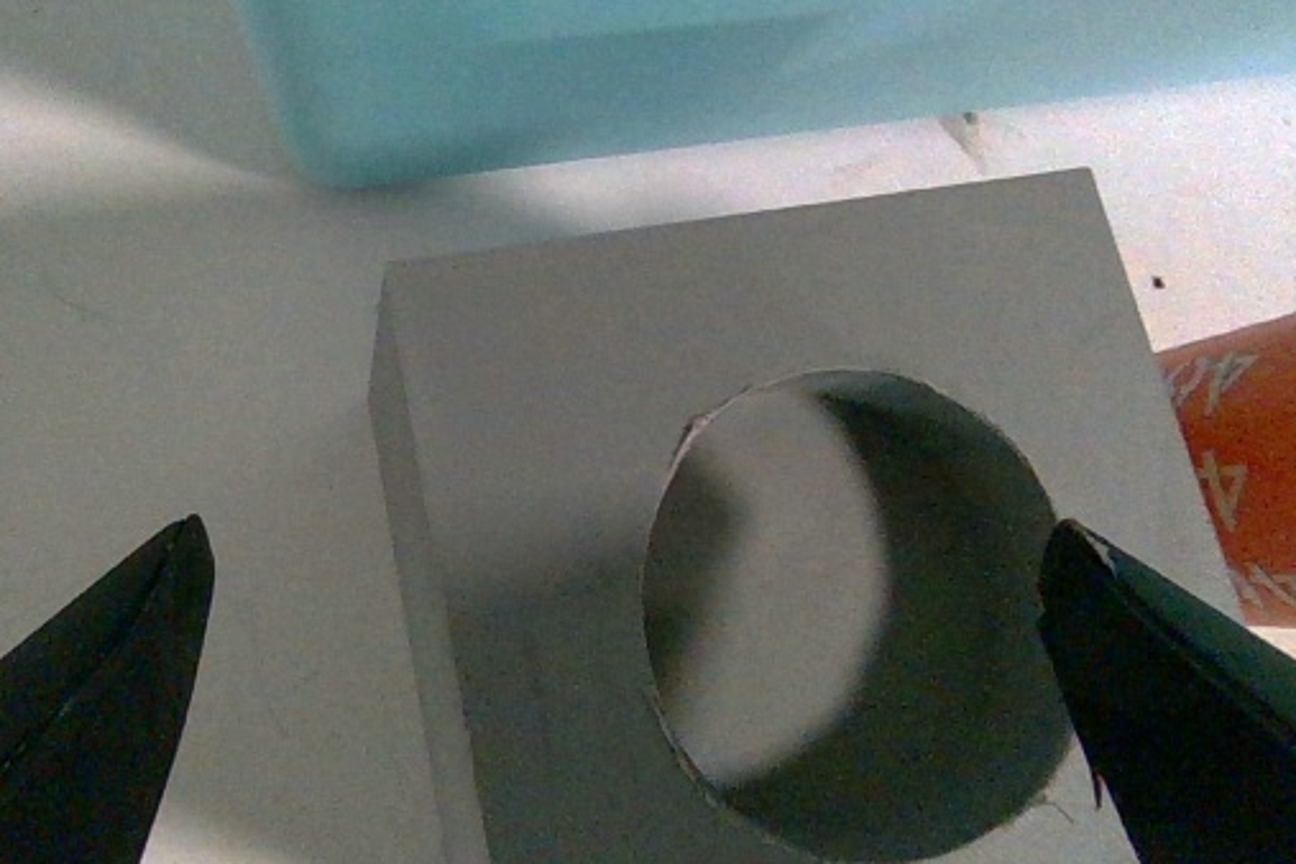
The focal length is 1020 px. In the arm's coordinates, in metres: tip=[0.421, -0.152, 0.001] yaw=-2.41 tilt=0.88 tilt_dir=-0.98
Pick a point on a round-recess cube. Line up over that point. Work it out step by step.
Round-recess cube: pixel (515, 430)
Going straight down, the gripper lands at: (600, 532)
Offset right in the picture ≈ -0.008 m
Offset up in the picture ≈ 0.010 m
Picture right, in the arm's axes = (cos(yaw), sin(yaw)) = (cos(-2.41), sin(-2.41)) = (-0.744, -0.668)
Picture up, in the arm's axes = (-sin(yaw), cos(yaw)) = (0.668, -0.744)
Move = offset right · picture right + offset up · picture up = -0.008 · (-0.744, -0.668) + 0.010 · (0.668, -0.744) = (0.013, -0.002) m
New position = tip + move = (0.421, -0.152) + (0.013, -0.002) = (0.434, -0.154) m
Distance to move = √(0.013² + (-0.002)²) = 0.013 m
Already lined up (within 0.02 m)? 0.013 < 0.02, so yes
